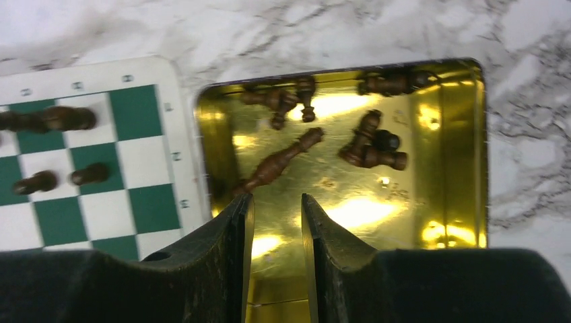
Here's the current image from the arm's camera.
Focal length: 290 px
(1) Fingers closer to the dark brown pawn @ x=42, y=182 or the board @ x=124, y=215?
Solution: the board
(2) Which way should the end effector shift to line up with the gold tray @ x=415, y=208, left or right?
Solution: right
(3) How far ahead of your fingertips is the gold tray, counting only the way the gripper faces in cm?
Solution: around 3.9 centimetres
